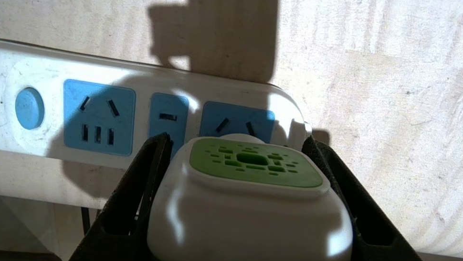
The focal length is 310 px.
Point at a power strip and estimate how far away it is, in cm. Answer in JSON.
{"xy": [57, 104], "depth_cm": 13.6}
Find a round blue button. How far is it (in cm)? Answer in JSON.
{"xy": [29, 102], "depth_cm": 13.6}
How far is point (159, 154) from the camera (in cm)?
10.7
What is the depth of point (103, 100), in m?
0.134
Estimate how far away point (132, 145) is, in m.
0.141
